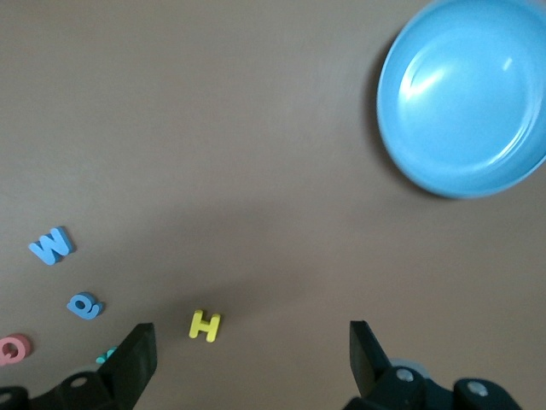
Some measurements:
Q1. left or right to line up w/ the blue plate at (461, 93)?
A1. Right.

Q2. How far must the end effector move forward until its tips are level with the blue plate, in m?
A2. Roughly 0.195 m.

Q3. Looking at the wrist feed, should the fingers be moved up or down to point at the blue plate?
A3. Up.

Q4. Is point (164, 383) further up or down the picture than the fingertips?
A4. Down.

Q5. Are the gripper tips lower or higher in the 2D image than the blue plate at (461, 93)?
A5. Lower.

